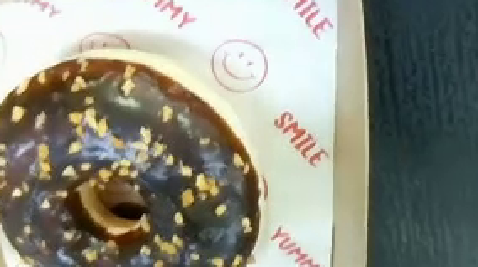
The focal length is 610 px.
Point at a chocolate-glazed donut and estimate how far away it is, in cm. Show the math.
Pixel: (120, 183)
Opposite edges: (4, 102), (245, 263)
Span in pixels = √((245 - 4)² + (263 - 102)²) = 290 px
Real span ≈ 9.0 cm
Distance from the camera = focal length · real span / span in pixels = 610 · 9.0 / 290 = 18.9 cm
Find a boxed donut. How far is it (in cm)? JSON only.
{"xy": [154, 116], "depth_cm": 16.6}
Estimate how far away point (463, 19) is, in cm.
18.2
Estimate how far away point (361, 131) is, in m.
0.179
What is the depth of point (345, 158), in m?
0.184
